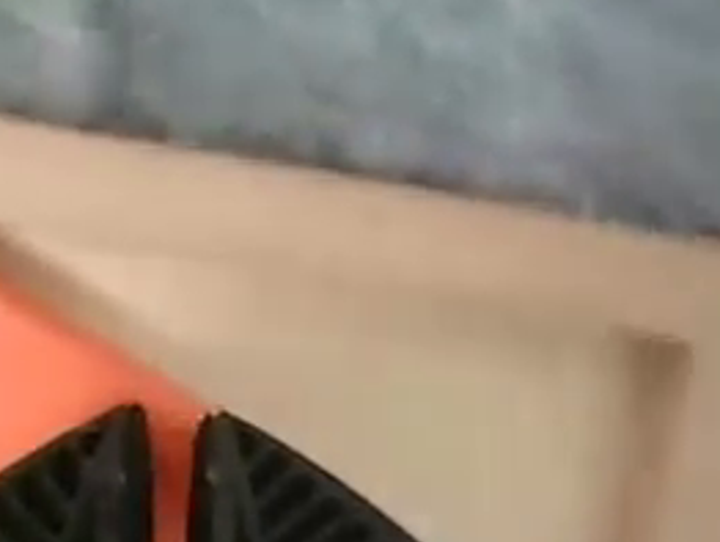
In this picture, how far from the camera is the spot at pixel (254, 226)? 13.3 centimeters
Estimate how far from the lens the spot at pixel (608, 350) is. 15.1 centimeters
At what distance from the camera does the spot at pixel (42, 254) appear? 13.7 centimeters
